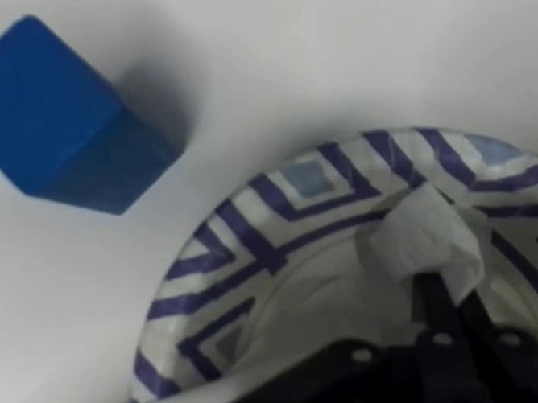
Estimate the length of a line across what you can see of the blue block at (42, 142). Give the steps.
Physical size ≈ 3.0 cm
Opposite edges: (8, 179), (104, 78)
Size in pixels = √((104 - 8)² + (179 - 78)²) = 139 px
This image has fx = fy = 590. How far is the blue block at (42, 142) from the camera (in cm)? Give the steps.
Depth = focal length × physical size / size in pixels = 590 × 3.0 / 139 = 12.7 cm
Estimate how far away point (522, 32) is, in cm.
19.7
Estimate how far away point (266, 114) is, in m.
0.195
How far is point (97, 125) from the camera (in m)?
0.129
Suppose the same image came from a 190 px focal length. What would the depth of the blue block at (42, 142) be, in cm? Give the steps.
Depth = focal length × physical size / size in pixels = 190 × 3.0 / 139 = 4.1 cm
